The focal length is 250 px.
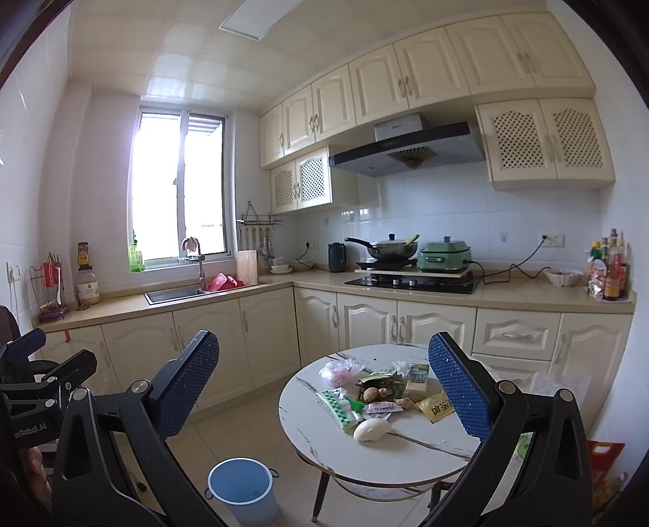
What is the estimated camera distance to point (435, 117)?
3.634 ft

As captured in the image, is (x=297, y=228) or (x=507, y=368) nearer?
(x=507, y=368)

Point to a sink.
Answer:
(175, 294)

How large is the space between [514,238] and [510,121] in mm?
670

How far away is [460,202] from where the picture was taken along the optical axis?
1.352 metres

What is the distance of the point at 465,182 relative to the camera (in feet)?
4.303

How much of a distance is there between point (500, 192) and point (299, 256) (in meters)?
1.769

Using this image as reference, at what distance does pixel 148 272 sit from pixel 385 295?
1.509 m

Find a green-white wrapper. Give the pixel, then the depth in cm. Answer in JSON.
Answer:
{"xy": [339, 408], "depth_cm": 45.4}

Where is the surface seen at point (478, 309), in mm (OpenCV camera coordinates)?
(641, 198, 865)

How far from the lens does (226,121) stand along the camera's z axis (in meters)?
1.959

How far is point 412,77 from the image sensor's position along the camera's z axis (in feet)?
3.331

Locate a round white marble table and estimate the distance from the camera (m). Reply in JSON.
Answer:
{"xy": [410, 450], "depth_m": 0.314}

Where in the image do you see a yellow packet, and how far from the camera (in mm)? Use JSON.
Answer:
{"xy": [437, 406], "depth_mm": 405}

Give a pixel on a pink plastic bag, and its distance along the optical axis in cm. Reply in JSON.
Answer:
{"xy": [339, 371], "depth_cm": 56.0}

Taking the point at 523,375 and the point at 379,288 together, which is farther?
the point at 379,288

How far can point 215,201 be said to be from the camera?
6.329 ft

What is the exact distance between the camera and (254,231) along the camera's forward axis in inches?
80.57

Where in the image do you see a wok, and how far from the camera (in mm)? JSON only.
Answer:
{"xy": [390, 247], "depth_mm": 1325}

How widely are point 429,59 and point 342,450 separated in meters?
1.597

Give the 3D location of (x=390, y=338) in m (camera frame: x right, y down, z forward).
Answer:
(0.346, 0.392, 1.183)

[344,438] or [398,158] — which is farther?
[398,158]

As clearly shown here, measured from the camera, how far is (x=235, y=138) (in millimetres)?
1908
